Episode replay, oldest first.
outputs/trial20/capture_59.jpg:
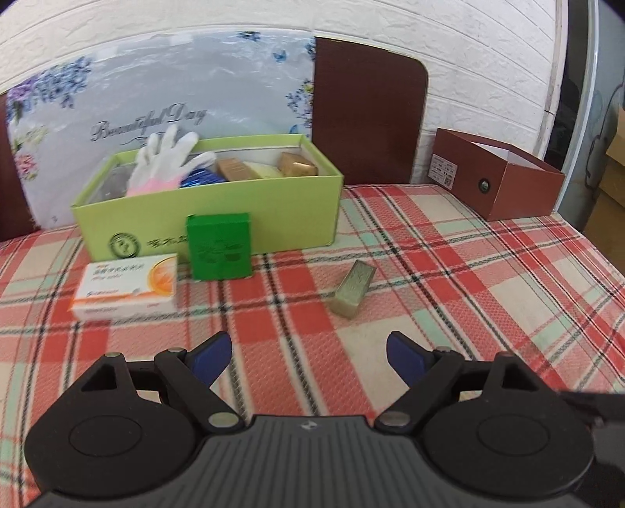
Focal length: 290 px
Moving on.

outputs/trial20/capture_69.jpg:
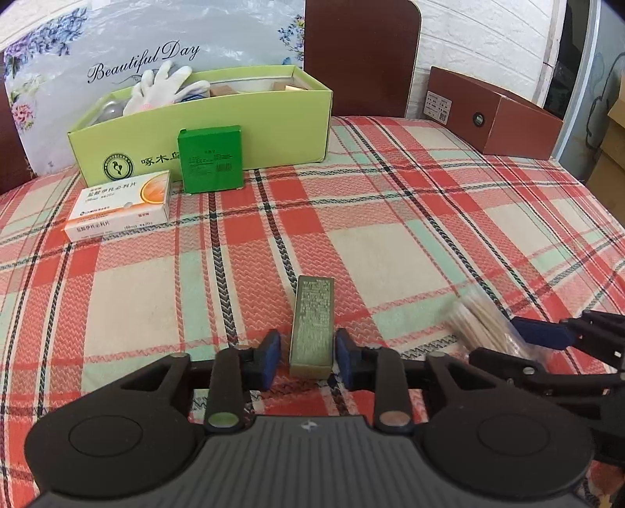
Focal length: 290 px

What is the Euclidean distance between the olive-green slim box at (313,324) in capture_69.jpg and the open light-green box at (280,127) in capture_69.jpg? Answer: 21.0 cm.
